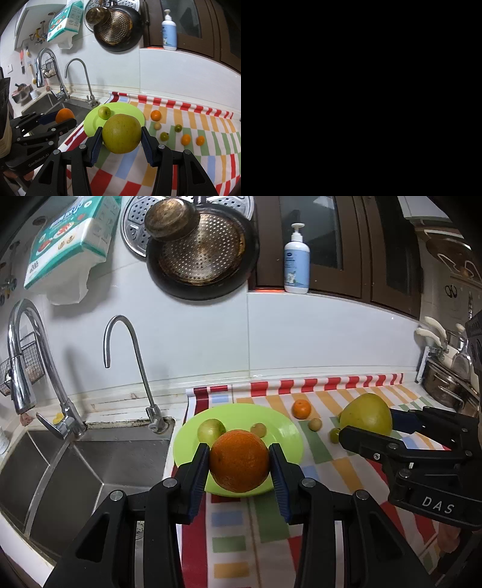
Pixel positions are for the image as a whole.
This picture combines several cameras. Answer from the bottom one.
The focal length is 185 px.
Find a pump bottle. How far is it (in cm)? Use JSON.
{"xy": [297, 262], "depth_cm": 31.3}
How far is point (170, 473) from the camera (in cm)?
27.2
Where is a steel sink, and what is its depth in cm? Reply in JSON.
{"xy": [90, 467], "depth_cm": 28.9}
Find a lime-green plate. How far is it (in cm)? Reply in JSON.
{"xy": [286, 433], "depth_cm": 32.2}
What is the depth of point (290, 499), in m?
0.071
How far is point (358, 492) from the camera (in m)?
0.064
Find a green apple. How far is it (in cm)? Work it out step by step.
Location: (210, 429)
Opposite edges: (199, 442), (219, 421)
Size in pixels = √((219 - 199)² + (442 - 421)²) = 29 px
Physical size ≈ 4.8 cm
Depth = focal length × physical size / size in pixels = 185 × 4.8 / 29 = 30.6 cm
